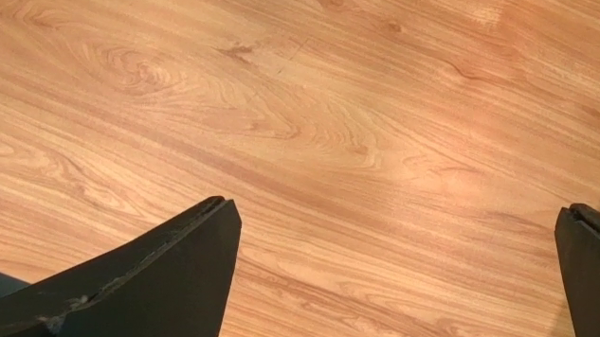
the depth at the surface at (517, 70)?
It's about 42.0 centimeters away.

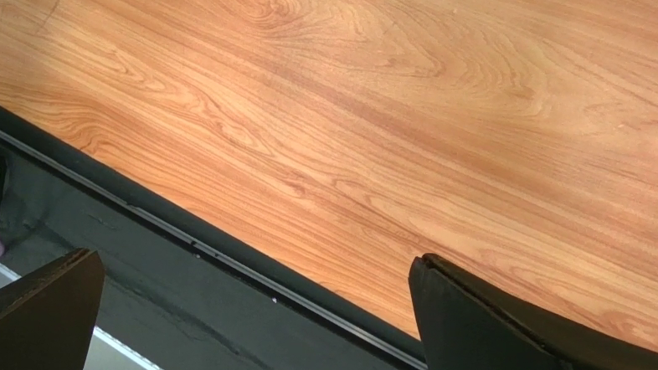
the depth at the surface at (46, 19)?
It's about 41.0 centimeters away.

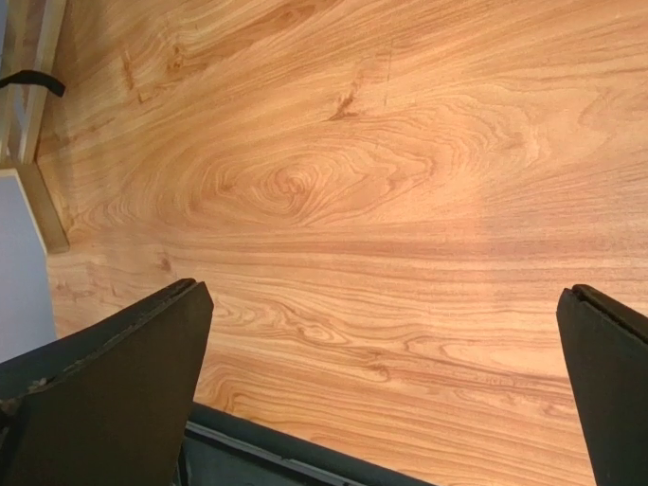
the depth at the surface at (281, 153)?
It's about 38.4 centimeters away.

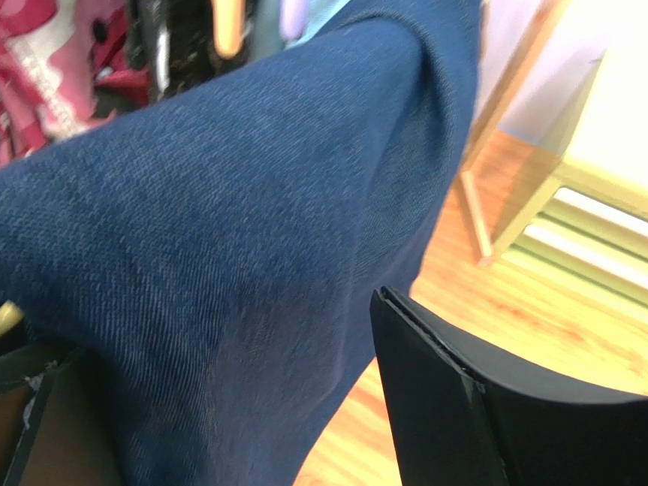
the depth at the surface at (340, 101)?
It's about 13.6 centimeters away.

